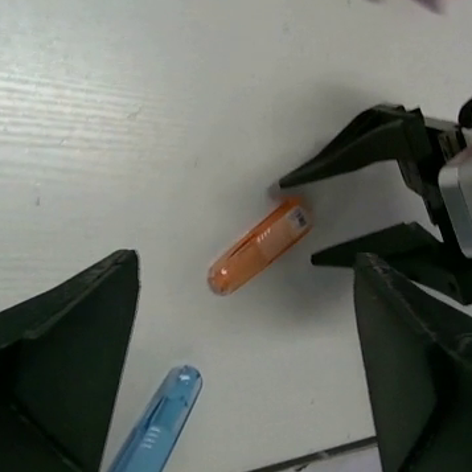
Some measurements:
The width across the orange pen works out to 0.9 inches.
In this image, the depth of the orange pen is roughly 13.8 inches.
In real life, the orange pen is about 3.4 inches long.
